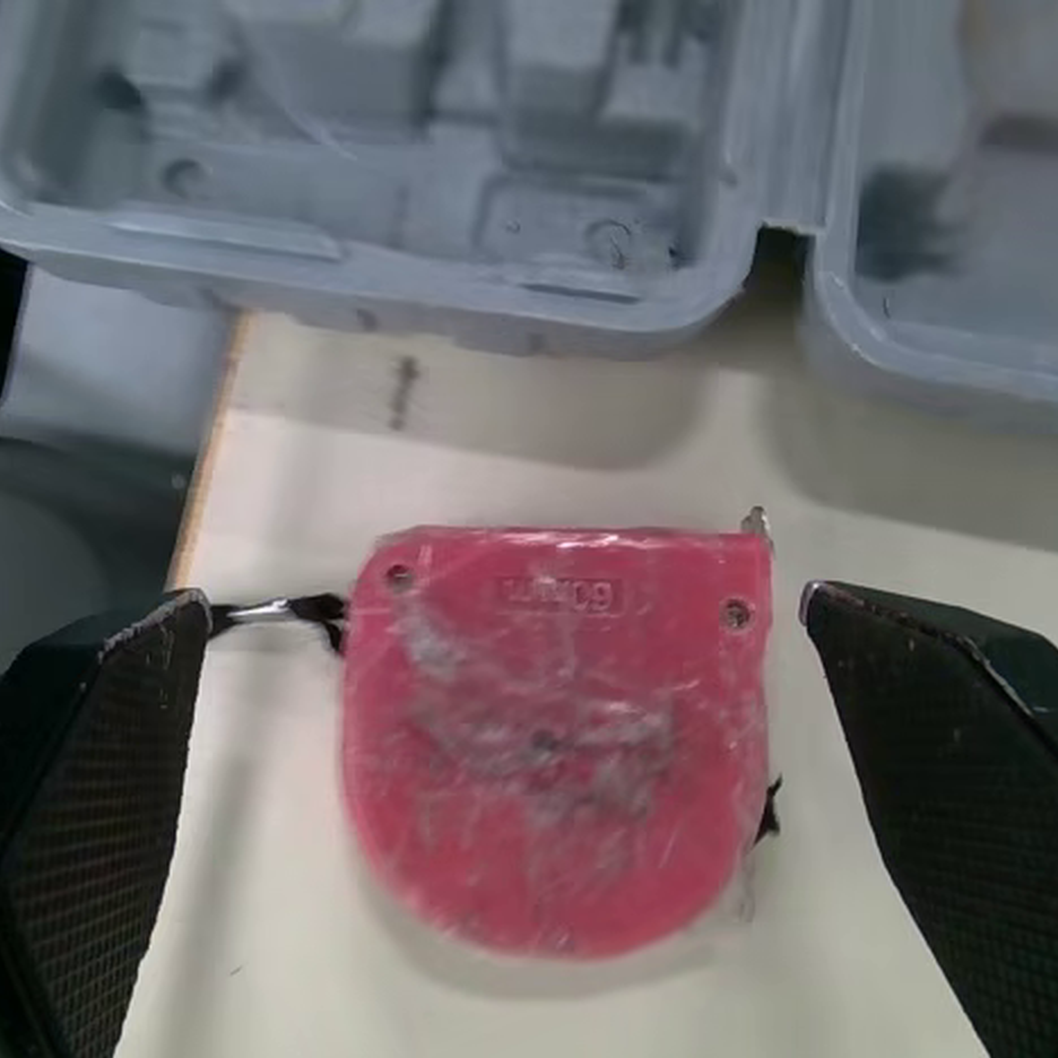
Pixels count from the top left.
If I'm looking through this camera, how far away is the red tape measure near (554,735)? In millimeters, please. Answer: 116 mm.
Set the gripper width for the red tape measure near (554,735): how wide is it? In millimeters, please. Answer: 55 mm.
